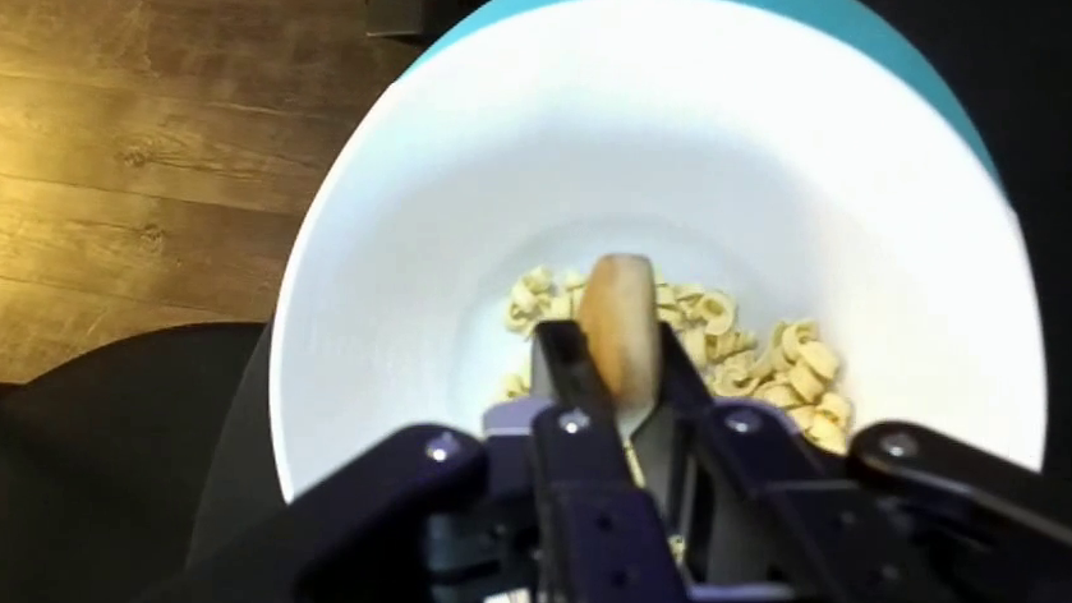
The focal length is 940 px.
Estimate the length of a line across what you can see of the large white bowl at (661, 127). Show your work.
Physical size ≈ 26.4 cm
Edge pixels: (293, 252), (1015, 224)
Size in pixels = √((1015 - 293)² + (252 - 224)²) = 723 px
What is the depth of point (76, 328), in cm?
135.0
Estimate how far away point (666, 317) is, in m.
0.456
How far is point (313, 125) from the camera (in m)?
1.331
